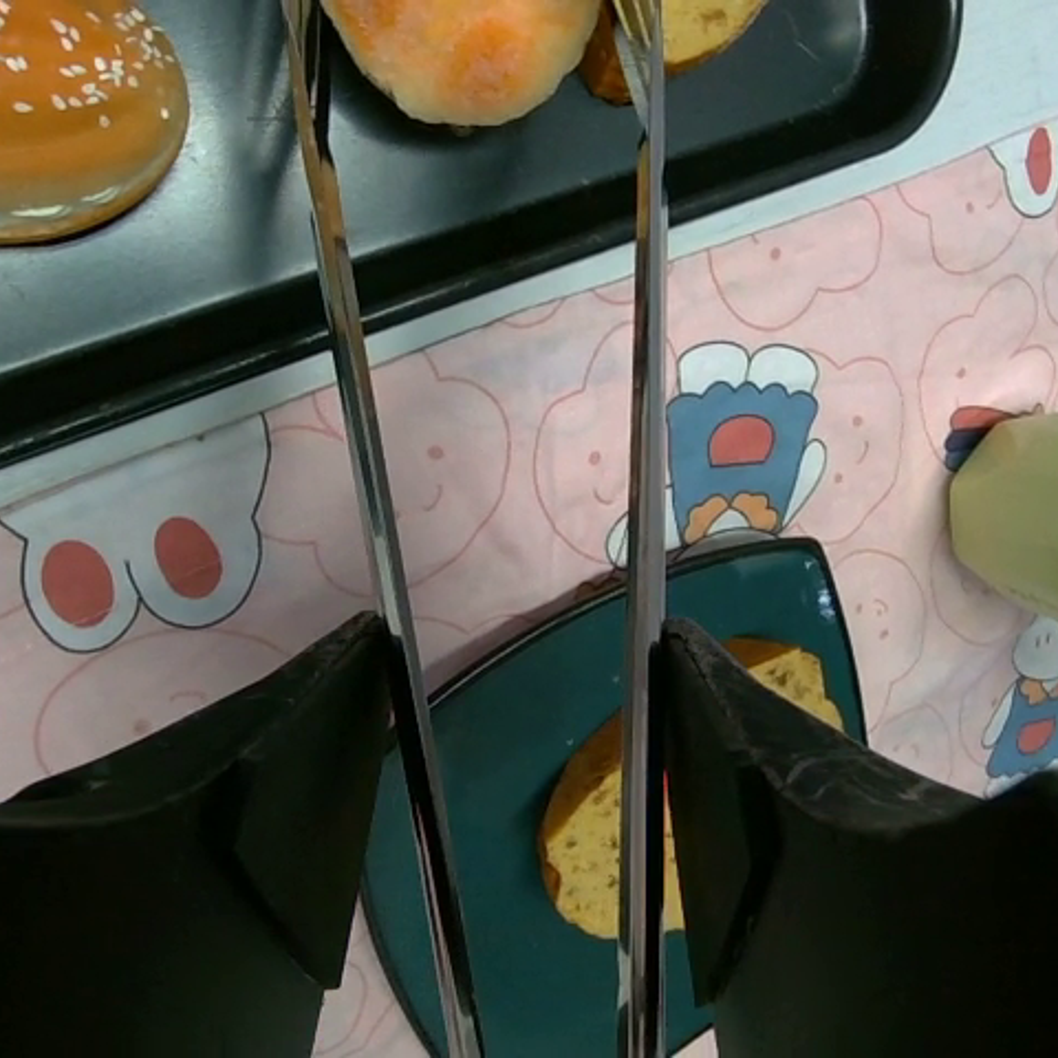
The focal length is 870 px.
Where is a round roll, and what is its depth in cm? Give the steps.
Pixel: (461, 65)
Edges: (355, 63), (578, 63)
Size in pixels = 578 - 355 = 223 px
Physical size ≈ 5.0 cm
Depth = focal length · physical size / size in pixels = 870 · 5.0 / 223 = 19.5 cm
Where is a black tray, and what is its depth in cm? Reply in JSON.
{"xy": [5, 353], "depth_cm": 19.2}
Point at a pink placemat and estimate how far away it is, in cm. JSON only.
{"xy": [54, 633], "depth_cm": 20.9}
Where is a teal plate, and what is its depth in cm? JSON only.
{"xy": [510, 721], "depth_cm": 25.2}
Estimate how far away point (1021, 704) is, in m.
0.394
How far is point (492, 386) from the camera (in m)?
0.243
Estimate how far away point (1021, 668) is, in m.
0.387
